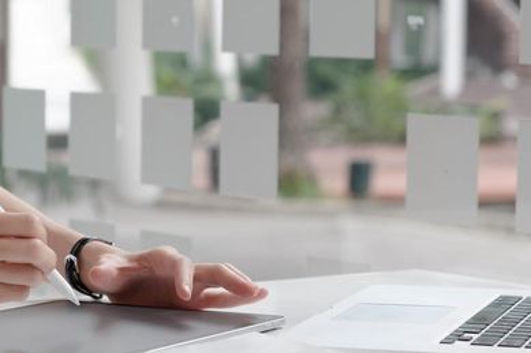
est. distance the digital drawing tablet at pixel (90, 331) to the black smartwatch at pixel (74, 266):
0.3 m
